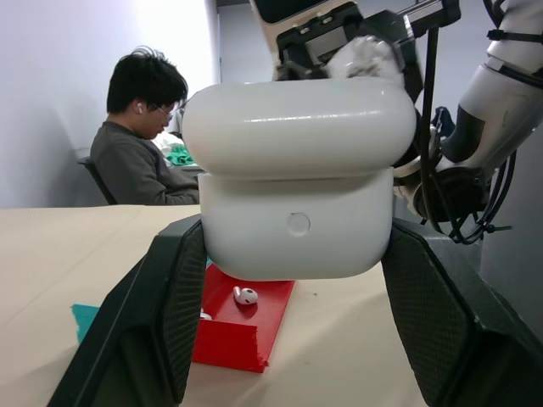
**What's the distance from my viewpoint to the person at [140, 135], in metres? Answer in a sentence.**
The person at [140, 135] sits 1.006 m from the camera.

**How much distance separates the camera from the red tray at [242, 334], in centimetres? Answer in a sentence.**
From the lens, the red tray at [242, 334] is about 22.5 cm away.

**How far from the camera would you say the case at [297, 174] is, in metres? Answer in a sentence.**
The depth of the case at [297, 174] is 0.078 m.

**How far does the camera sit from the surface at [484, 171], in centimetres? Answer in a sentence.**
Measured from the camera, the surface at [484, 171] is 31.8 cm away.

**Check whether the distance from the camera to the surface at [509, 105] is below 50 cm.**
Yes.

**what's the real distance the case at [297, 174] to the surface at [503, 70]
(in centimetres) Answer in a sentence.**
The straight-line distance between the case at [297, 174] and the surface at [503, 70] is 29.3 cm.

